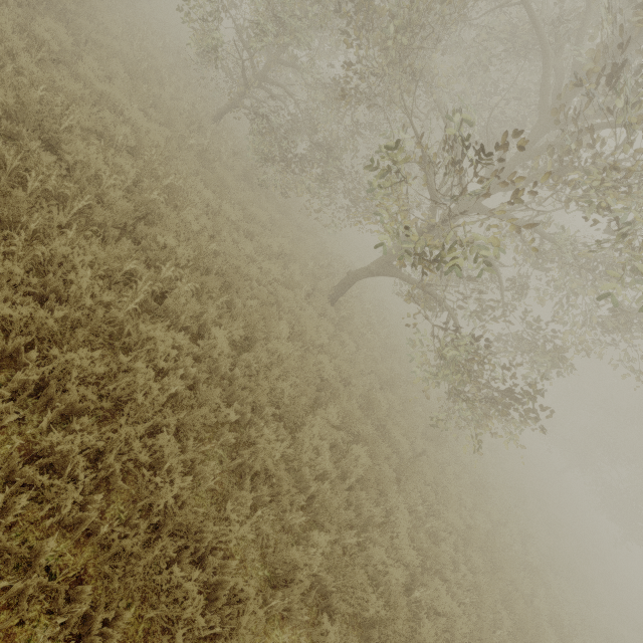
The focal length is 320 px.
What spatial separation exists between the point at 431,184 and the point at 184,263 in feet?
20.5

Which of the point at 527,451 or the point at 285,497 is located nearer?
the point at 285,497

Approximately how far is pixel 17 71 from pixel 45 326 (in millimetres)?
6088

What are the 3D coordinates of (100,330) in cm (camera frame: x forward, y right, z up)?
(420, -288, -11)

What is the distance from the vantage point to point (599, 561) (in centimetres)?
2064

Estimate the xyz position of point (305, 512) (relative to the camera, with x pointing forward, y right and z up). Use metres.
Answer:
(5.12, -0.25, -3.05)

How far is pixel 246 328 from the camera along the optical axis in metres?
6.50

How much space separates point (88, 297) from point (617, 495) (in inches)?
1358

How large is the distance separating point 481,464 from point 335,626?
36.9 ft

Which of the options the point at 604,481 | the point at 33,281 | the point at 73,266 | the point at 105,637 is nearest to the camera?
the point at 105,637

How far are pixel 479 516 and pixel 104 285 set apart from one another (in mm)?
11342

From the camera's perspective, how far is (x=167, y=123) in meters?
9.43

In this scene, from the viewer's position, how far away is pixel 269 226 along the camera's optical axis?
1100 cm

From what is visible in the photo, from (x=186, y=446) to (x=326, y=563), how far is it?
256cm

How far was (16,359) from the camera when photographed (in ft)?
11.4

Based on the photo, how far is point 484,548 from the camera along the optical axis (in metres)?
8.31

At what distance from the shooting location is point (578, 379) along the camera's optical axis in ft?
91.1

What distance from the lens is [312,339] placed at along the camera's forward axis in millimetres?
8477

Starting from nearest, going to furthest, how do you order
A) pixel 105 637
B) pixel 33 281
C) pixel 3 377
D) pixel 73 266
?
pixel 105 637, pixel 3 377, pixel 33 281, pixel 73 266

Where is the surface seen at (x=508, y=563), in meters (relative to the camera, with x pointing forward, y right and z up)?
(9.52, 5.55, -7.16)

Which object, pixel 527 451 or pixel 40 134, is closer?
pixel 40 134

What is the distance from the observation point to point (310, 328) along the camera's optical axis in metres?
8.00
